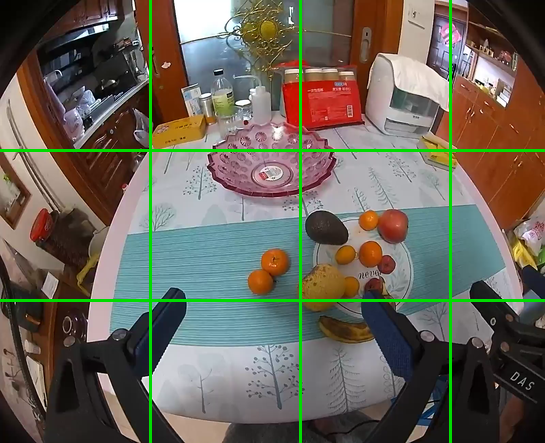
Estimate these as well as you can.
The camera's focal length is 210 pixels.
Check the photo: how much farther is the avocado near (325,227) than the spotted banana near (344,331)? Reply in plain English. I'd say 7.4 centimetres.
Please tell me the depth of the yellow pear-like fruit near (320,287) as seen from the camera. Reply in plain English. Maybe 26.9 centimetres.
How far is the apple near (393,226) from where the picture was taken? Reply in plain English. About 33.4 centimetres.
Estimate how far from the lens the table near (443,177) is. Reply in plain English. The camera is 48.5 centimetres from the table near (443,177).
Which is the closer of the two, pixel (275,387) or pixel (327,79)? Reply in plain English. Pixel (275,387) is closer.
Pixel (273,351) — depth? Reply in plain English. Estimated at 27.5 centimetres.
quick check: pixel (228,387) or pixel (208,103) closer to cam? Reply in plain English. Closer: pixel (228,387)
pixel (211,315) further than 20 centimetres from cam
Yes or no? yes
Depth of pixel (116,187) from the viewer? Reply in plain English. 123.3 centimetres.
